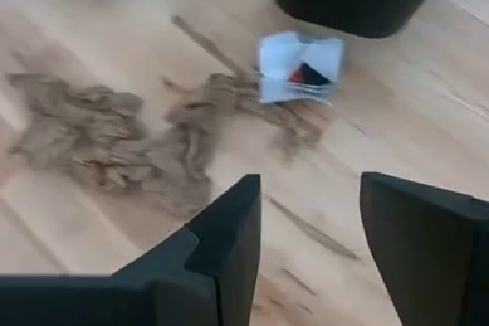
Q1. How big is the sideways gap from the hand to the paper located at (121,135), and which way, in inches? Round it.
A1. Left: 6 in.

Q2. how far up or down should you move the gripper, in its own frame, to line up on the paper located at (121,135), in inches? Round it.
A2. Down: 3 in.

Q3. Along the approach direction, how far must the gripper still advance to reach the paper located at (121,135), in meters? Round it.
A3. 0.22 m.

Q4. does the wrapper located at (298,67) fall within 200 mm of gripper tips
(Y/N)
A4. N.

